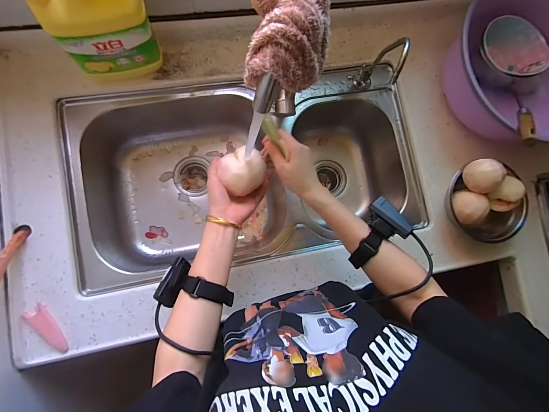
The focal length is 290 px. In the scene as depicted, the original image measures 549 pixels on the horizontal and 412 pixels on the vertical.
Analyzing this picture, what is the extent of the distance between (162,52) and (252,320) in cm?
54.3

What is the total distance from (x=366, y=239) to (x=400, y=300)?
0.10 metres

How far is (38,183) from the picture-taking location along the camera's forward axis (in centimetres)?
54.4

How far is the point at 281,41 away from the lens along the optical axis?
27.6 centimetres

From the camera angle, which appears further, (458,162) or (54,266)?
(458,162)

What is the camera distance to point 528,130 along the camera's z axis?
48.3 cm

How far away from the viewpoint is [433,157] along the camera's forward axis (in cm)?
65.5

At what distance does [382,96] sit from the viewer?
2.250 feet

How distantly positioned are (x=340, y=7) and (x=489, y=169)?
1.471 ft

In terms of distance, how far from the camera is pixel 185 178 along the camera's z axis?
81.0cm

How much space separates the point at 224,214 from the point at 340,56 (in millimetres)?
457

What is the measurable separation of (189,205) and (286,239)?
0.31m

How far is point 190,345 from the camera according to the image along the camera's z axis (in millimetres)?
363

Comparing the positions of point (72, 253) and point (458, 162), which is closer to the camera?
point (72, 253)

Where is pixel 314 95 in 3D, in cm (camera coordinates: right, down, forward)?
(8.9, -25.0, 65.7)

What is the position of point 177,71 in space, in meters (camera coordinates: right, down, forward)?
(-0.199, -0.276, 0.600)

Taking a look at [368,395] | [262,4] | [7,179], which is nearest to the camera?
[368,395]

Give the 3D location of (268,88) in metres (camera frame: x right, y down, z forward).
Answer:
(-0.006, -0.127, 0.316)

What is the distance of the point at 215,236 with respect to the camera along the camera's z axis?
1.416 ft

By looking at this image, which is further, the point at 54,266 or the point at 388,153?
the point at 388,153

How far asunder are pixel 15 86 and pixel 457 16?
90.5cm

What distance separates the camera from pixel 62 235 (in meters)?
0.54

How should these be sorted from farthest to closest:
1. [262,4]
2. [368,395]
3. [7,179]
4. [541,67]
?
[541,67] > [7,179] > [262,4] > [368,395]
